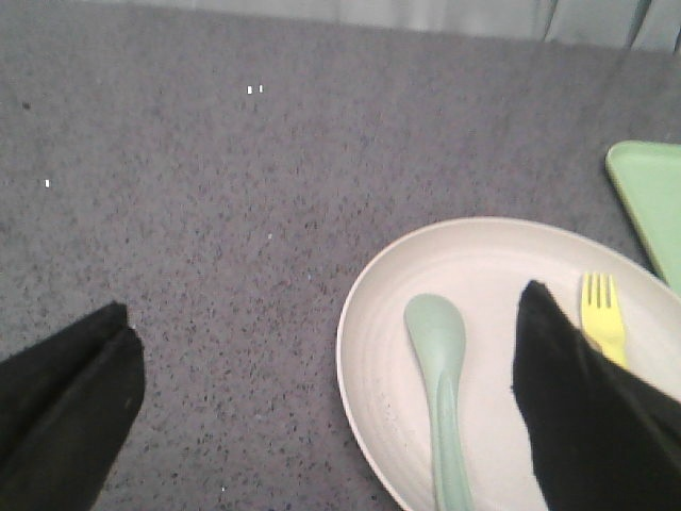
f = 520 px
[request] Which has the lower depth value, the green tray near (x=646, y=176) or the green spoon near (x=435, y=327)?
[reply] The green spoon.
